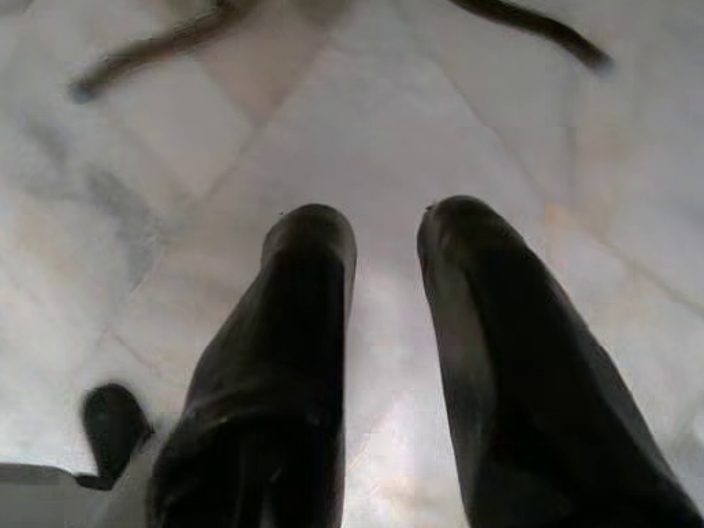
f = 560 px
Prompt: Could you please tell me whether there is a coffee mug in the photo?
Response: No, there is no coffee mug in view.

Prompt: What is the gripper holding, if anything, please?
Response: Nothing

Prompt: Estimate the extra distance from the camera to the spot at pixel <688, 64> compared with the spot at pixel <105, 356>. Tell me briefly.
Response: The spot at pixel <688, 64> sits 0.108 metres further back.

Prompt: Determine whether the spot at pixel <446, 163> is located at a distance greater than 0.5 metres from the camera.
Response: yep

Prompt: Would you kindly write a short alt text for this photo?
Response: Two dark gripper fingers point over a pale, marble-like floor, with two curved brown legs or bars at the top edge.

Prompt: What's the 3D distance the pale tiled floor located at <343, 115> to the spot at pixel <688, 64>? Tell me briefly.
Response: roughly 0.513 metres

